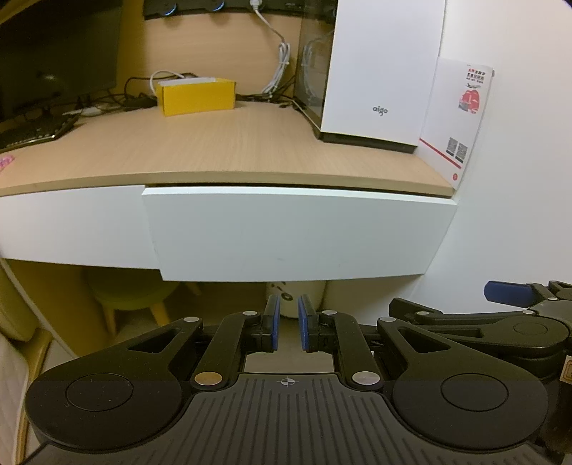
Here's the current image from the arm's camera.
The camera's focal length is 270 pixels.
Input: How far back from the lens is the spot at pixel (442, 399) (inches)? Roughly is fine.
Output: 2 inches.
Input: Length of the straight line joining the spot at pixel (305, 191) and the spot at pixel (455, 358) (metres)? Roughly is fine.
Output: 0.33 metres.
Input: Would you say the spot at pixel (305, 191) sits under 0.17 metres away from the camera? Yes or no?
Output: No.
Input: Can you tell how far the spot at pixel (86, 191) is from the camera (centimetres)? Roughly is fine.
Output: 27 centimetres.
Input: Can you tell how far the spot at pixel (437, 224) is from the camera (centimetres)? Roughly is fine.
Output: 45 centimetres.
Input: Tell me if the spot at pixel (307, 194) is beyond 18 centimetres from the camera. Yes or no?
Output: Yes.
